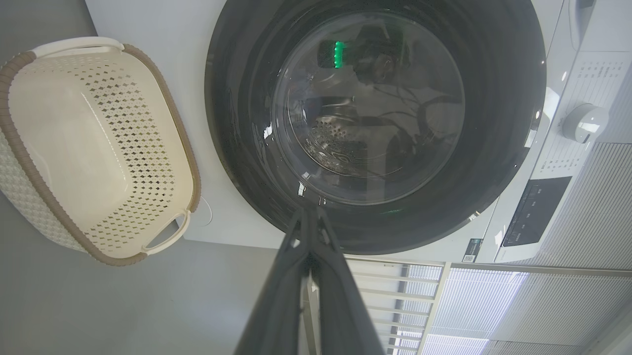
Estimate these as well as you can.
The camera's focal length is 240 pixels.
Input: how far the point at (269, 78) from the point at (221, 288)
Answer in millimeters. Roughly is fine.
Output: 703
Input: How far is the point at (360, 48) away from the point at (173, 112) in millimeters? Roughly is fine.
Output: 318
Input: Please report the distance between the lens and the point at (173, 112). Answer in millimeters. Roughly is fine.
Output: 402
